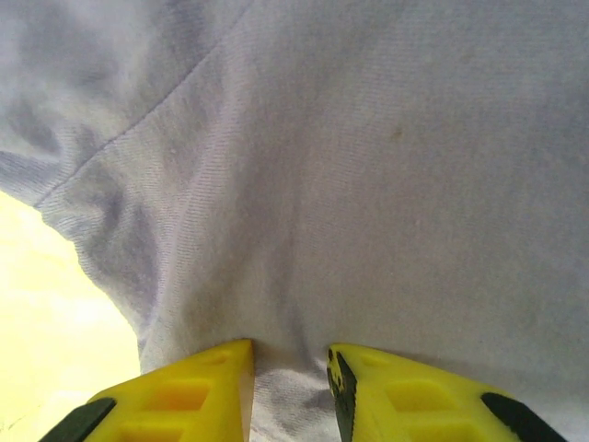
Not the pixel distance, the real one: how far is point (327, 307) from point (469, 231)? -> 35 mm
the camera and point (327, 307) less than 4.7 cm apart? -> no
